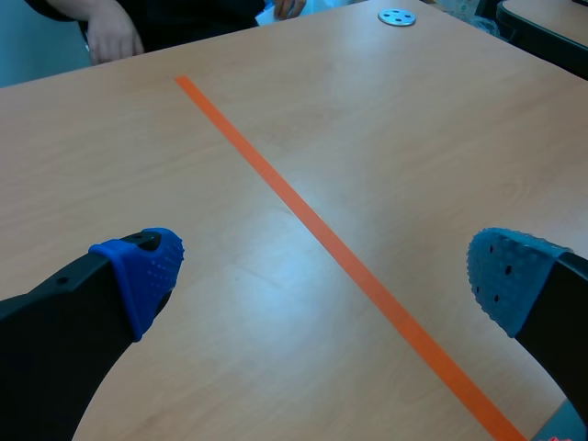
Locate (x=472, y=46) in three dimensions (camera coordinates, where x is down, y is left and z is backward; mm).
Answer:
(-339, -327, -667)

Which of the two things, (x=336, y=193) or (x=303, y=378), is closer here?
(x=303, y=378)

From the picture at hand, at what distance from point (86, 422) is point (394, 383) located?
23.5cm

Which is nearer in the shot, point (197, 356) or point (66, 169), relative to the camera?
point (197, 356)

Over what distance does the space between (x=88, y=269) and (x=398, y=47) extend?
0.696 metres

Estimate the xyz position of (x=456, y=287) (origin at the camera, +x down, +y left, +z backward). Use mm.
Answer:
(58, -154, -349)

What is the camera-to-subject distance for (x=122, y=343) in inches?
3.50

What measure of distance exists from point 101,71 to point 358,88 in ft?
1.282

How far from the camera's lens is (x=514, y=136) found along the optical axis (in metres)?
0.506

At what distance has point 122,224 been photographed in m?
0.371

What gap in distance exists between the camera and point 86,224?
0.368 metres

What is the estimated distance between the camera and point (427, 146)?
47.8cm

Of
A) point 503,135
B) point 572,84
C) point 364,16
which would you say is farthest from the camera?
point 364,16

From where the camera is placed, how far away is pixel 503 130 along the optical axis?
0.511 metres

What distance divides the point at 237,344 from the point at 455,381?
18.2 cm

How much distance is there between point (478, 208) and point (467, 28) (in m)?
0.495

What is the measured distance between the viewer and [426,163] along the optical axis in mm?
457

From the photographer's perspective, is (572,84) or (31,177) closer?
(31,177)

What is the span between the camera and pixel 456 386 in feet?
0.957

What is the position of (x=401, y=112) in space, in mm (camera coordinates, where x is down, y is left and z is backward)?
(-167, -150, -521)

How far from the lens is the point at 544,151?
1.607ft

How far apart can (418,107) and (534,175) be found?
18.1cm

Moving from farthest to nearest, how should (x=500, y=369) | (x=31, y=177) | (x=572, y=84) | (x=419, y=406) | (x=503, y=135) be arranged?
(x=572, y=84), (x=503, y=135), (x=31, y=177), (x=500, y=369), (x=419, y=406)
